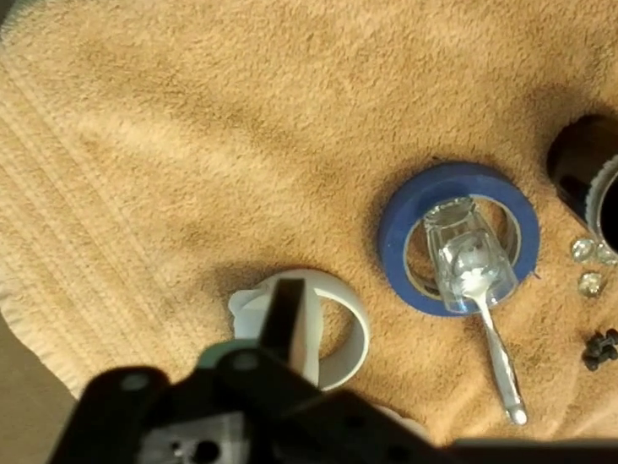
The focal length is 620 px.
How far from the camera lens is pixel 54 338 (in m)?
0.447

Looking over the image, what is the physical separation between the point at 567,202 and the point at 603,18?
115mm

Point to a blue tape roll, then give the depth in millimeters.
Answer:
(400, 255), 407 millimeters

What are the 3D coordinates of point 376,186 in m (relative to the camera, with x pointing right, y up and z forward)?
(0.046, 0.031, 0.412)

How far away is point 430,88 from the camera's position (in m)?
0.387

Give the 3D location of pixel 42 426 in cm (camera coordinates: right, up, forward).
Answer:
(-62.9, -46.1, 151.4)

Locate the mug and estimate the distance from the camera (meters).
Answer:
(588, 155), 0.354 meters

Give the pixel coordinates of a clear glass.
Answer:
(454,234)

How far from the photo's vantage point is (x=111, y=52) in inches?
14.49

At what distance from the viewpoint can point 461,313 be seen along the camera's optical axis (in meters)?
0.442

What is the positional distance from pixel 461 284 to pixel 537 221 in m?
0.071

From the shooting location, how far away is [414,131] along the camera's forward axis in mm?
398

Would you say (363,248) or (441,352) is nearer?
(363,248)

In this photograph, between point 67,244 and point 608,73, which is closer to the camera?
point 608,73

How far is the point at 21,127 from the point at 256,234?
155 mm

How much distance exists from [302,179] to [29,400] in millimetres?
1326

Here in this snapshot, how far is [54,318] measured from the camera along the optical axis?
0.440 m

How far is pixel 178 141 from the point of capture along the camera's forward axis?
0.387 metres

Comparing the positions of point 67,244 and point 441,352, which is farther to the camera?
point 441,352

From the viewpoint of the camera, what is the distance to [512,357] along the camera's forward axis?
0.480 meters
